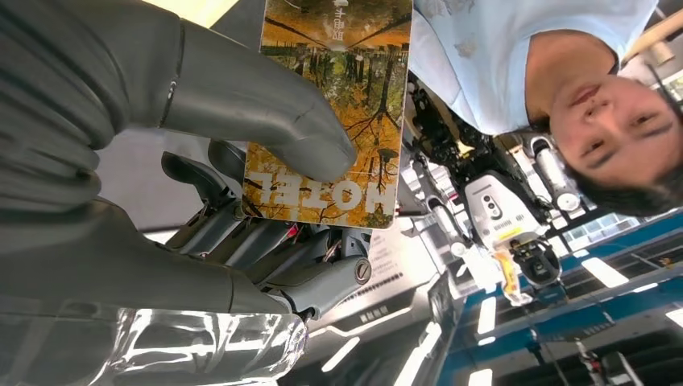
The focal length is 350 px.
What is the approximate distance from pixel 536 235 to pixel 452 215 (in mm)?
449

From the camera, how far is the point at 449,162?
1.95 m

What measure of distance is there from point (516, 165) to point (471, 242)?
482 millimetres

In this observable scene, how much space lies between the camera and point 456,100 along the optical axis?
723mm

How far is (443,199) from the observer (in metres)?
2.02

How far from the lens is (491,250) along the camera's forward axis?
1.80 meters

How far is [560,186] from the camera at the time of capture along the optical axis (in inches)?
63.64

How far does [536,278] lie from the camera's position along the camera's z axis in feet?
5.94

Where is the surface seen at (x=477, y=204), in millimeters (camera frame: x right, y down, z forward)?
(707, 37, 1793)

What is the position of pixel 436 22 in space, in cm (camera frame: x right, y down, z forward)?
(19.2, -34.8, 68.6)

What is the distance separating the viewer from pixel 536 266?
179.4 cm

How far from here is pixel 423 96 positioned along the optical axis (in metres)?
2.08

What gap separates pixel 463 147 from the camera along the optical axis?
1.90m

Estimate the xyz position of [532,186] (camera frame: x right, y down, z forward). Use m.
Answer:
(0.971, -0.057, 1.743)
